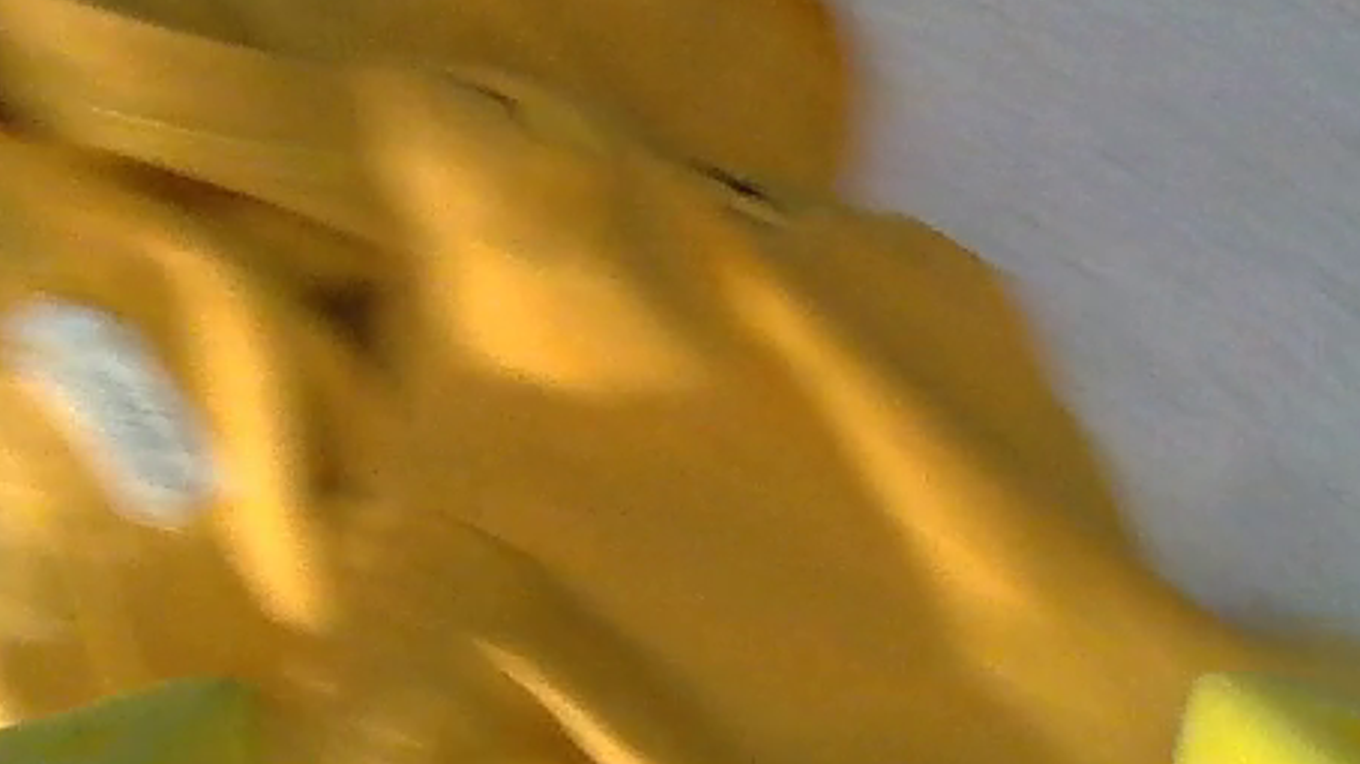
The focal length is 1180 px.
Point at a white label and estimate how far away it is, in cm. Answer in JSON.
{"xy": [109, 384], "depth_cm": 21.6}
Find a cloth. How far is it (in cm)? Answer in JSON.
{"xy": [369, 316], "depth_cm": 23.2}
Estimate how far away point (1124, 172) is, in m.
0.320
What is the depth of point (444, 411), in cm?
23.3
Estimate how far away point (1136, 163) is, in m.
0.320
